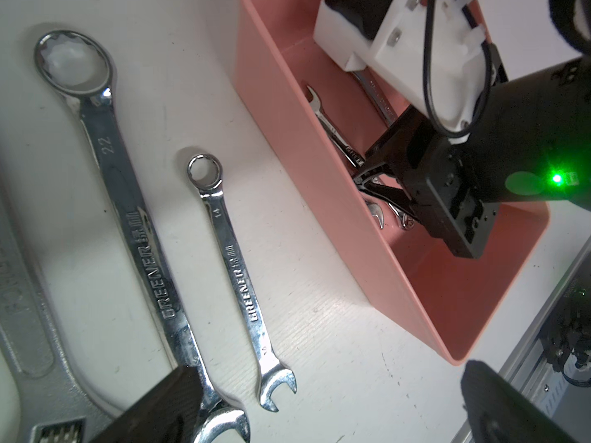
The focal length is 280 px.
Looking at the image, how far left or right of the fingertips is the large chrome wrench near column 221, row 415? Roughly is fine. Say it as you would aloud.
Seven centimetres to the left

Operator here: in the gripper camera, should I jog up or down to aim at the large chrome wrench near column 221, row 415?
Down

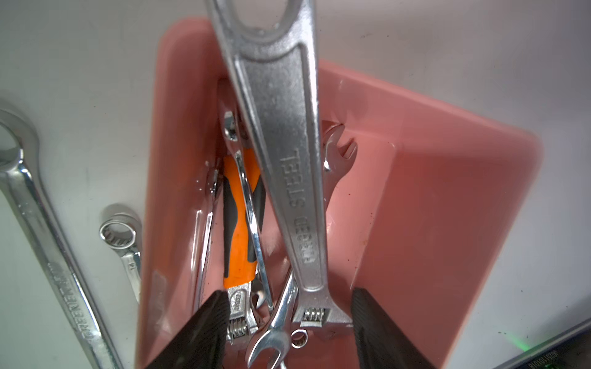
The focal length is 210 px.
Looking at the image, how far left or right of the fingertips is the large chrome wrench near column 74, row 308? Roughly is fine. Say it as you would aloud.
Sixteen centimetres to the left

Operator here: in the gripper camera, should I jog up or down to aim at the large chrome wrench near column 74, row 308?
Down

